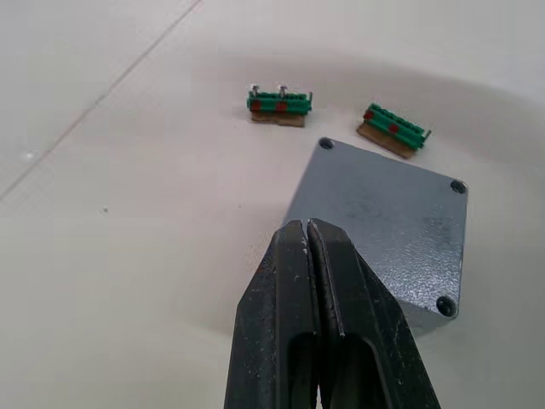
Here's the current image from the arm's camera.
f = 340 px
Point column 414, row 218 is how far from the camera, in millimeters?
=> Approx. 136mm
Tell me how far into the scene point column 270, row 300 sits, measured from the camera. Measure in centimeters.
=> Approx. 6.5cm
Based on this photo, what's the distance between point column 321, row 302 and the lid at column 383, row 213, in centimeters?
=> Approx. 8.2cm
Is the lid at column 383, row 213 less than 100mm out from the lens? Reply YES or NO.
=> NO
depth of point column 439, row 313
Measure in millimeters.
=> Approx. 125mm
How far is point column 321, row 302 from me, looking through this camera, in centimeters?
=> Approx. 6.4cm
